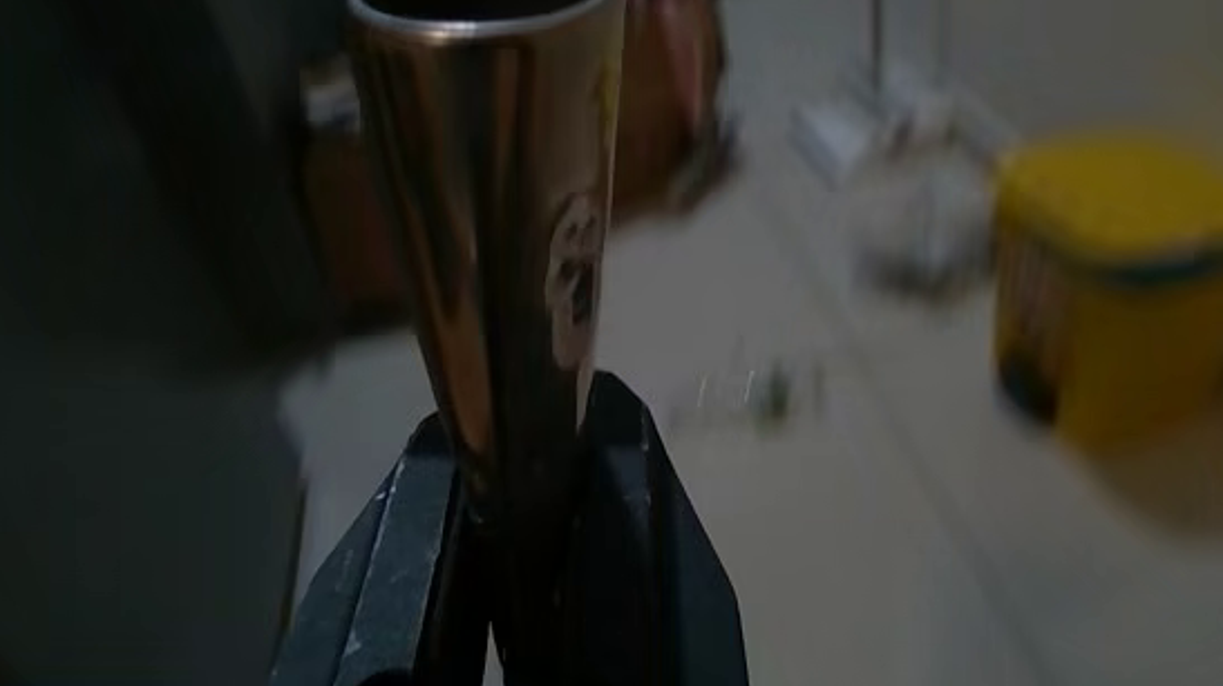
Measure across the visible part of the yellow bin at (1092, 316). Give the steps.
Physical size ≈ 31.6 cm
Endpoints: (1047, 419), (1168, 143)
Apparent size = sqrt((1168 - 1047)^2 + (419 - 143)^2) = 301 px
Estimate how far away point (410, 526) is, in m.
0.074
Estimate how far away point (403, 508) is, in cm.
7.5
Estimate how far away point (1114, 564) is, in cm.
86.7
